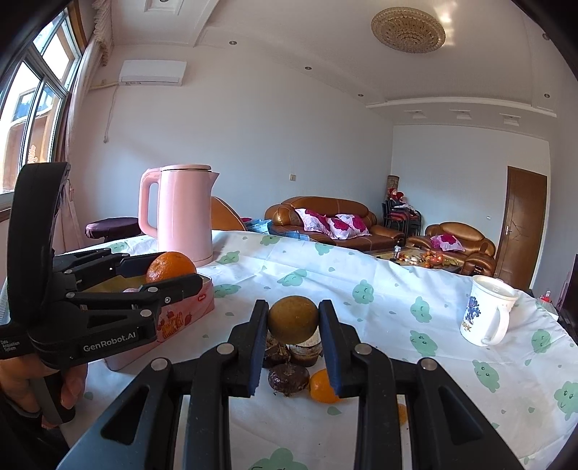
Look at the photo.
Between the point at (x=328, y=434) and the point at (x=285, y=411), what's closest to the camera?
point at (x=328, y=434)

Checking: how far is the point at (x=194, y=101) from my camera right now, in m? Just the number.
2.0

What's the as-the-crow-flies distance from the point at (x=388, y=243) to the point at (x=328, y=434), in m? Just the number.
3.2

